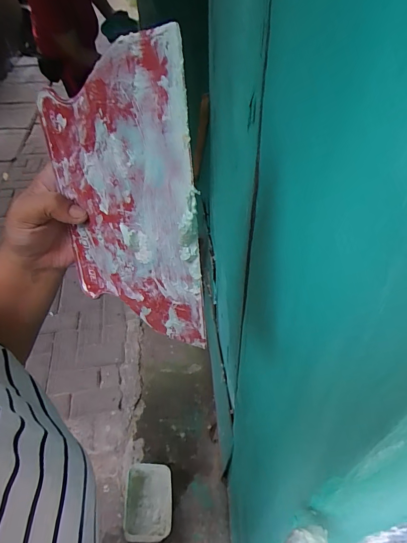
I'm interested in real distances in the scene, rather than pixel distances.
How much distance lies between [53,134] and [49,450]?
0.879 feet

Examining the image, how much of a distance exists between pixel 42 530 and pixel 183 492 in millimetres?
1113

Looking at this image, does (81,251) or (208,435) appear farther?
(208,435)

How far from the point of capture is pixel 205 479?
1242mm

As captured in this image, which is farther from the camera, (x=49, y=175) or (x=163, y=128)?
(x=49, y=175)

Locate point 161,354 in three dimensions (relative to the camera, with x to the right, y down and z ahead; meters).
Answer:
(-0.200, 0.389, 1.636)

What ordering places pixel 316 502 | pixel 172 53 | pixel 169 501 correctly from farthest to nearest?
pixel 169 501, pixel 316 502, pixel 172 53

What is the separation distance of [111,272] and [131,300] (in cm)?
3.2

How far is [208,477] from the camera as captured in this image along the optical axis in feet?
4.08

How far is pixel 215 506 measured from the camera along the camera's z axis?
117.0 centimetres

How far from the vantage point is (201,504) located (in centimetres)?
117.6

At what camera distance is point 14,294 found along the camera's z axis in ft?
1.22

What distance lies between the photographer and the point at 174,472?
126.1cm

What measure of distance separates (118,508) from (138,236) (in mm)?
1243

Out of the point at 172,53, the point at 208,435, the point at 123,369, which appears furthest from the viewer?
the point at 123,369

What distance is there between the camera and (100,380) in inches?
60.09

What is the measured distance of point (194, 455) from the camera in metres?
1.31

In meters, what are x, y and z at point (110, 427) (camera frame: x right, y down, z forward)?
(-0.370, 0.618, 1.382)

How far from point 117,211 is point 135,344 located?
57.99 inches

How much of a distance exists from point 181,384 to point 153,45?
1474 mm

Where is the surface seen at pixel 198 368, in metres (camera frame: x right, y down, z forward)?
(-0.022, 0.443, 1.584)

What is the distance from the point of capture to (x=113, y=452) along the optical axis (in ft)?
4.34

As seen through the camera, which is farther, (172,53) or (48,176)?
(48,176)
